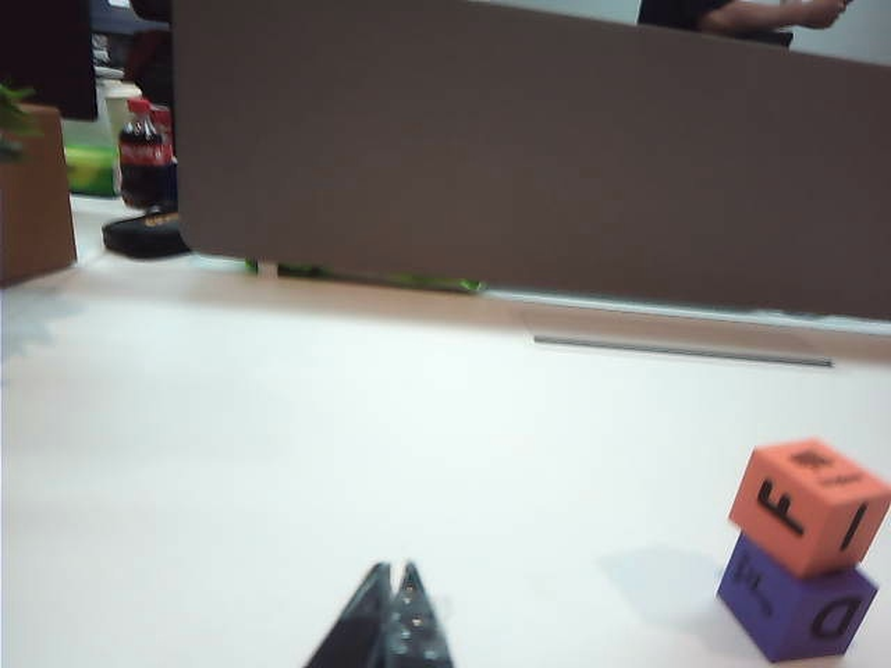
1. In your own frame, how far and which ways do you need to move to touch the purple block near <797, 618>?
18.5 centimetres to the right, 21.0 centimetres down and 15.5 centimetres forward to get there.
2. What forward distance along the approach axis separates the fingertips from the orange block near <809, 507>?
17.8 centimetres in the pointing direction.
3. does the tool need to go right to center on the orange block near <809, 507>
yes
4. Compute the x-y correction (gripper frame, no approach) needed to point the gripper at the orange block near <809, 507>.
Aligning the claw with the orange block near <809, 507> in gripper coordinates takes 18.7 centimetres to the right and 15.4 centimetres down.
